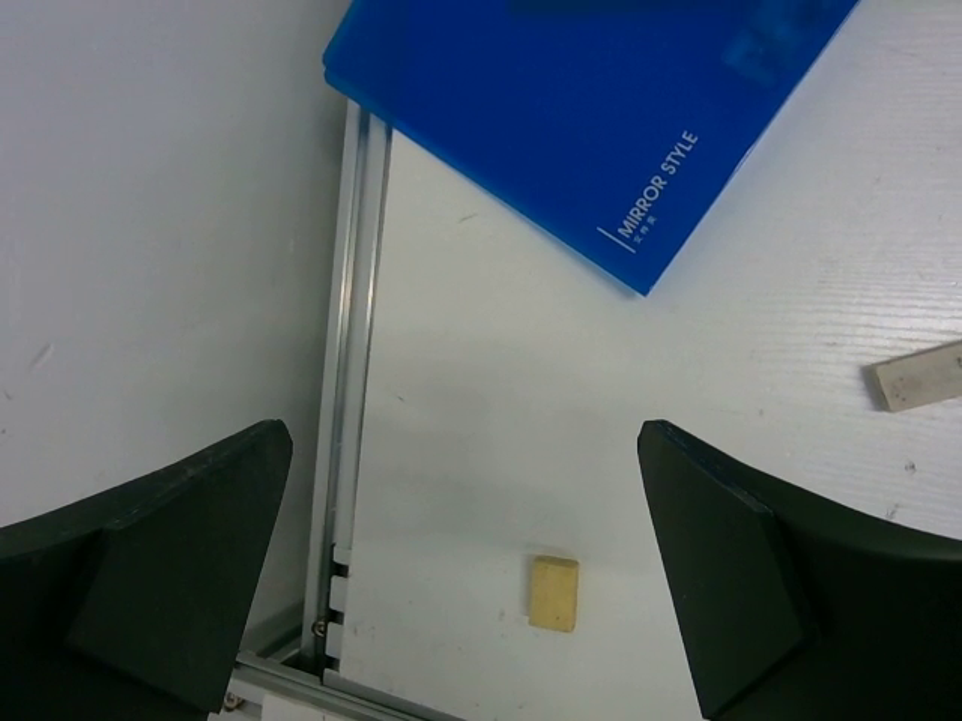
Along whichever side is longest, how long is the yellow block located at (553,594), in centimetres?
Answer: 3.5 cm.
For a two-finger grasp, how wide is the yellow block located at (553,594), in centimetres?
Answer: 2.4 cm.
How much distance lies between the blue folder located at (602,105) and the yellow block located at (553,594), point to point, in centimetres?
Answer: 23.4 cm.
